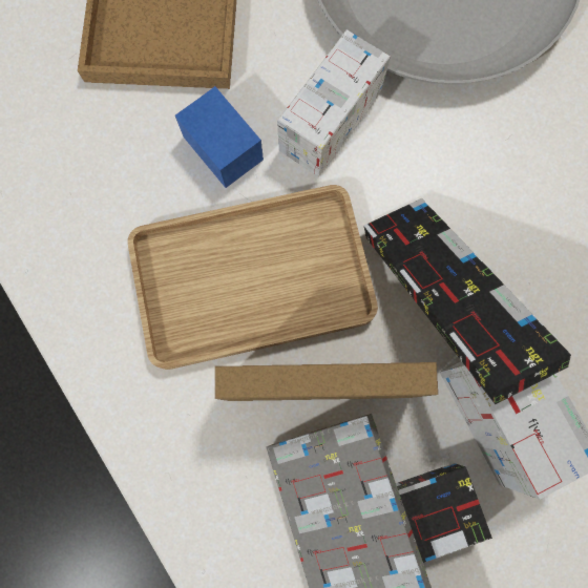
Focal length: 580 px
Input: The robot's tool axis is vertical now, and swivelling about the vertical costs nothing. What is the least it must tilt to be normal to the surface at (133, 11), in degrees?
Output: 0°
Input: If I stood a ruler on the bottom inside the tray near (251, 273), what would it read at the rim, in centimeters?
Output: 1.1 cm
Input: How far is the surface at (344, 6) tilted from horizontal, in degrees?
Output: 23°
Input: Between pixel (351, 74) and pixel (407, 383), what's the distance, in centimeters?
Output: 23.9 cm
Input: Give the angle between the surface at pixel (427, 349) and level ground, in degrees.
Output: 0°
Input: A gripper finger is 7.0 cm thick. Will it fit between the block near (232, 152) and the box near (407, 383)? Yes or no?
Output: yes
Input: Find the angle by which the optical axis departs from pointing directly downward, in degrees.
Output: 11°
